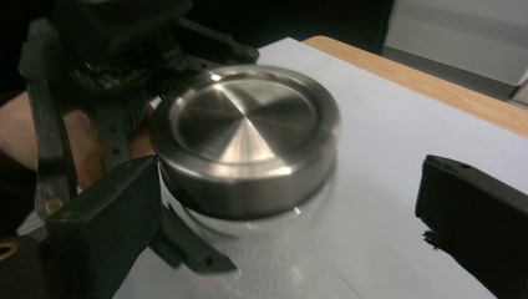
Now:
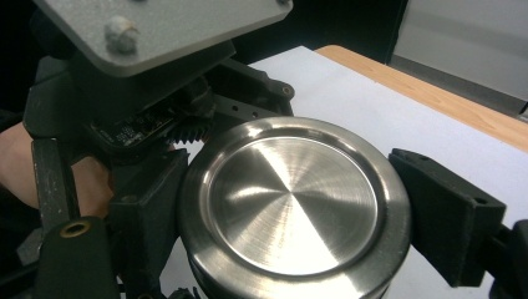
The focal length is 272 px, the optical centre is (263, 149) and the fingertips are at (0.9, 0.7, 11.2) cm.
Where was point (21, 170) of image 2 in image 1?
[21, 133]
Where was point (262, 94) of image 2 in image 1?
[230, 56]
